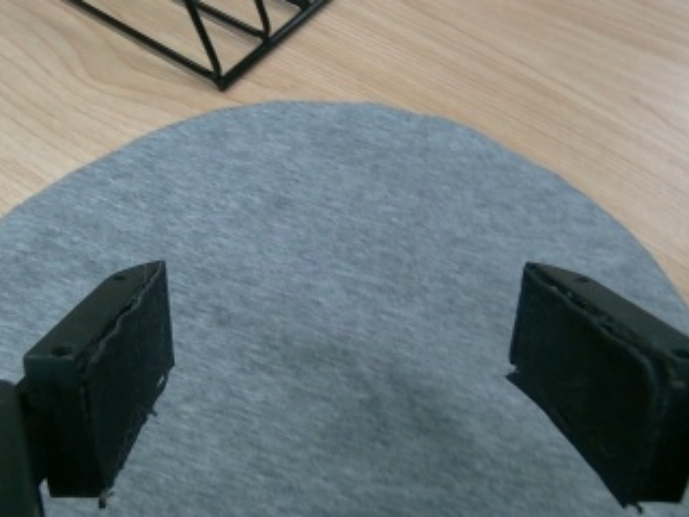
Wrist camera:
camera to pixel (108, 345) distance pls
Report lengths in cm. Approx. 6.5 cm
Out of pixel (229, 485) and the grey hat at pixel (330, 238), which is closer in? Pixel (229, 485)
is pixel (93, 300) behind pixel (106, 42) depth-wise No
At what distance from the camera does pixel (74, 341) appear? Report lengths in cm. Approx. 6.2 cm
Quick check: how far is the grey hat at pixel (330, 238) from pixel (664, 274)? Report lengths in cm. Approx. 10.9 cm
